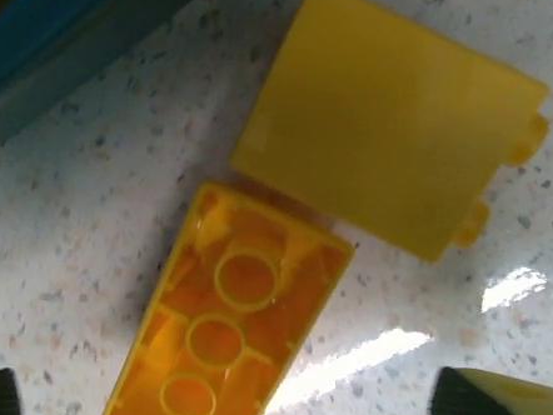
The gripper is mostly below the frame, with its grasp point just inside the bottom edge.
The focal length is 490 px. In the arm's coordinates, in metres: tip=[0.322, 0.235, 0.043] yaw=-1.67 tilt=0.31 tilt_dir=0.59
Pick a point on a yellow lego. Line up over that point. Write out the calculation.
Yellow lego: at (250, 274)
Spot straight below the gripper: (236, 364)
Offset right in the image: about 0.003 m
Offset up in the image: about 0.020 m
Image right, in the arm's axes = (cos(yaw), sin(yaw)) = (cos(-1.67), sin(-1.67)) = (-0.099, -0.995)
Image up, in the arm's axes = (-sin(yaw), cos(yaw)) = (0.995, -0.099)
Move = offset right * image right + offset up * image up = 0.003 * (-0.099, -0.995) + 0.020 * (0.995, -0.099) = (0.020, -0.005) m
Goal = tip + move = (0.322, 0.235) + (0.020, -0.005) = (0.342, 0.230) m
Length of the move = sqrt(0.020^2 + (-0.005)^2) = 0.021 m
Lined up before moving (within 0.02 m)? 0.021 >= 0.02, so no
